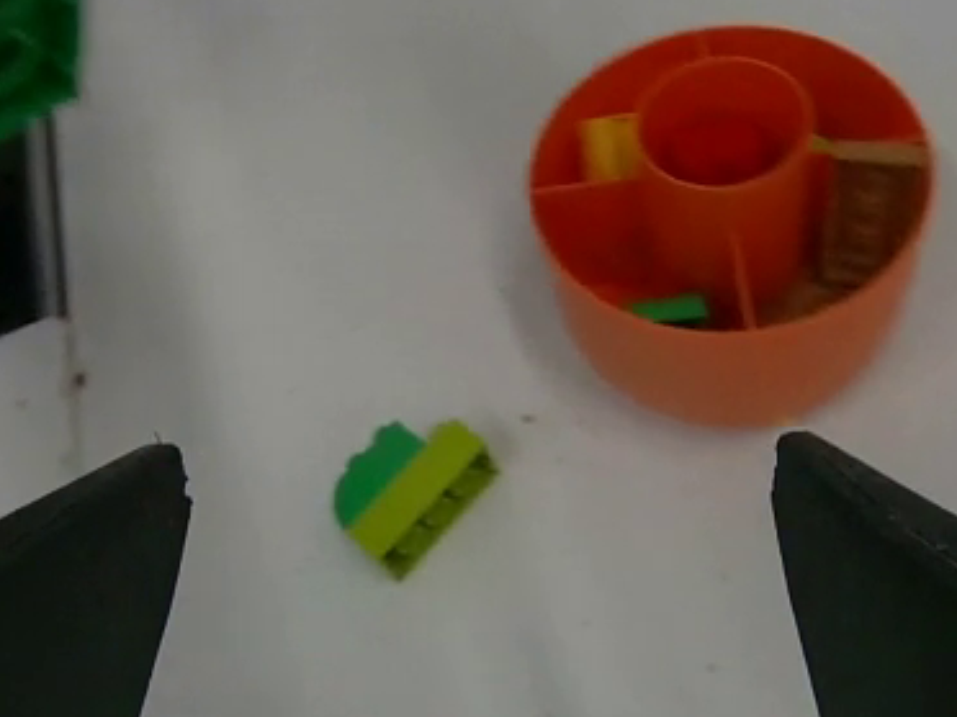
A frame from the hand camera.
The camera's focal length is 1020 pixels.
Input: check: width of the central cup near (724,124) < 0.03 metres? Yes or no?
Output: No
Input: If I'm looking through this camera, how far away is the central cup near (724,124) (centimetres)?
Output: 39.0
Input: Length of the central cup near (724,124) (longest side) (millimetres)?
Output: 97
